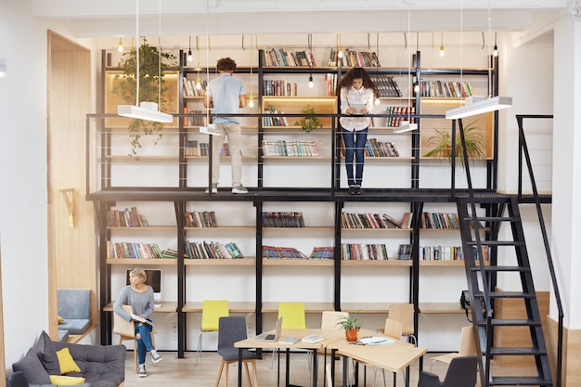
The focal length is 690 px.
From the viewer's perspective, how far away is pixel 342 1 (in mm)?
7391

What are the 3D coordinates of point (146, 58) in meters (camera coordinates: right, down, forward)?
(-1.82, -1.69, 8.62)

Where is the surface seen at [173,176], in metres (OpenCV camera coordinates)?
(-1.63, -0.23, 9.53)

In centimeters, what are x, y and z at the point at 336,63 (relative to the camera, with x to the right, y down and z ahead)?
(62, -176, 928)

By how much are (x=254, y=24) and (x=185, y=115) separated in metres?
1.40

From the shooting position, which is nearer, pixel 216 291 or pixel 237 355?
pixel 237 355

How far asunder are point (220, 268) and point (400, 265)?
98.6 inches

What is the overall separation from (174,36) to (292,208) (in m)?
2.90

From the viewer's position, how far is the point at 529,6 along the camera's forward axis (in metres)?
7.19

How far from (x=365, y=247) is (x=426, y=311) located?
1162mm

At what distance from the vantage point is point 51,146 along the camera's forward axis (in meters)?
7.59

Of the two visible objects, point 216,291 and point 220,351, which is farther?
point 216,291

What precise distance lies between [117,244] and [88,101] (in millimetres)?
1952

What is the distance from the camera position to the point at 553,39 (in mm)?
8078

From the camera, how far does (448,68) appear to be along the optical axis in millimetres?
9305

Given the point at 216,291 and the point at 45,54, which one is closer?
the point at 45,54

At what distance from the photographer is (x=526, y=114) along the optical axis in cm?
863

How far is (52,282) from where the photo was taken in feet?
24.9

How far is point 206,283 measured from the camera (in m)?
9.58

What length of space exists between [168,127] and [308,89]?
6.54ft

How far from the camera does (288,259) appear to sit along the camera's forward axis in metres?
9.25
